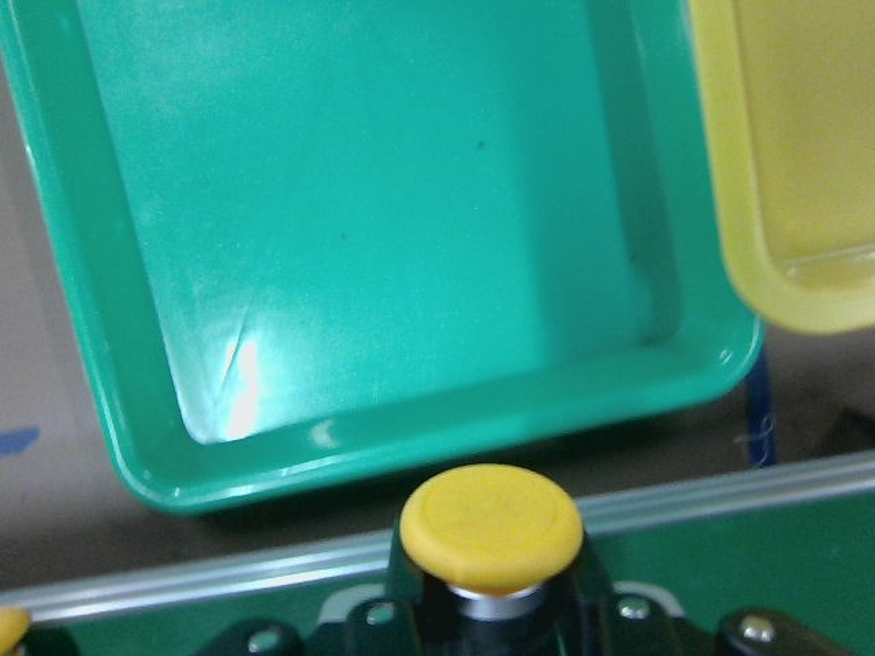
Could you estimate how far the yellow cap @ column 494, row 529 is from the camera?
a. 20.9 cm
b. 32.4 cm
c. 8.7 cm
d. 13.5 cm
d. 13.5 cm
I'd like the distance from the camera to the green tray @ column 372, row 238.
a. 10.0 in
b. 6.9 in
a. 10.0 in
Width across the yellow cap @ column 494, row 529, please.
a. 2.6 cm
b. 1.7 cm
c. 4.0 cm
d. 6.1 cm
c. 4.0 cm
